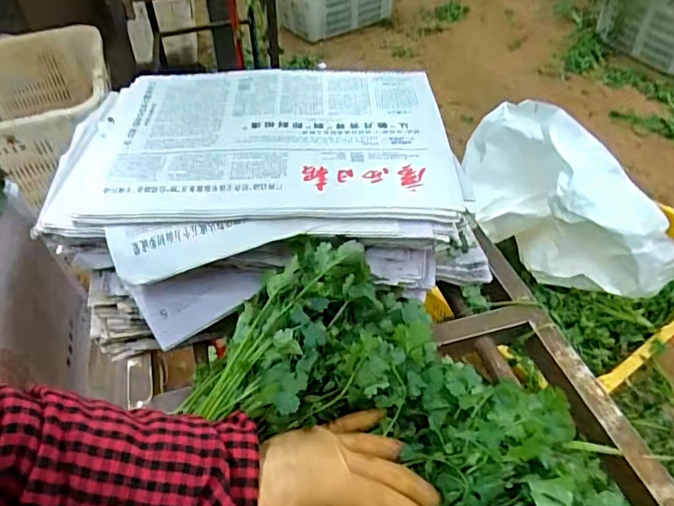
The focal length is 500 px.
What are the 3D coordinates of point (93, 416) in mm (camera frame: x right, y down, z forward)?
(-164, 110, 331)

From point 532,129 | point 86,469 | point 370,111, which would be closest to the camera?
point 86,469

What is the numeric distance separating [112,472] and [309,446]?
0.438ft

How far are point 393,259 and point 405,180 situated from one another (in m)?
0.084

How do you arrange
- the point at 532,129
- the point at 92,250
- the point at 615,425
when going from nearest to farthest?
1. the point at 615,425
2. the point at 92,250
3. the point at 532,129

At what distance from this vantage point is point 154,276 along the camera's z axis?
18.69 inches

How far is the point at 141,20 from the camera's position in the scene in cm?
171.5

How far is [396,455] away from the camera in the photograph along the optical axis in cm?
37.9

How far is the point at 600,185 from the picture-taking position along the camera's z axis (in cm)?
110.9

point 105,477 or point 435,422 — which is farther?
point 435,422

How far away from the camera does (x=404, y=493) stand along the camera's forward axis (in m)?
0.356

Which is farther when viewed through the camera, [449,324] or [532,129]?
[532,129]

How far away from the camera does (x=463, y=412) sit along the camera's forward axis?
0.407 m

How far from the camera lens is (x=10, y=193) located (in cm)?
70.7

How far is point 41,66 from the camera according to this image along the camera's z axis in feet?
3.912

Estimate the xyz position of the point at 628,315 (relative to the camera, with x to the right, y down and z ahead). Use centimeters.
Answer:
(65.9, 14.1, 118.1)

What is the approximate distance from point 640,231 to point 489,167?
0.369 meters

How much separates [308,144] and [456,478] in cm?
36.2

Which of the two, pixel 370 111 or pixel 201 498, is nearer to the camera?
pixel 201 498

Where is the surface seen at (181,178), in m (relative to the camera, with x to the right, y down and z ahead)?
(-0.162, -0.078, 0.515)

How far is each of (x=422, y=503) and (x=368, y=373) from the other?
97 mm

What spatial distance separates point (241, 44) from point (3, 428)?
1.212m

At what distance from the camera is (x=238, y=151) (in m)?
0.543
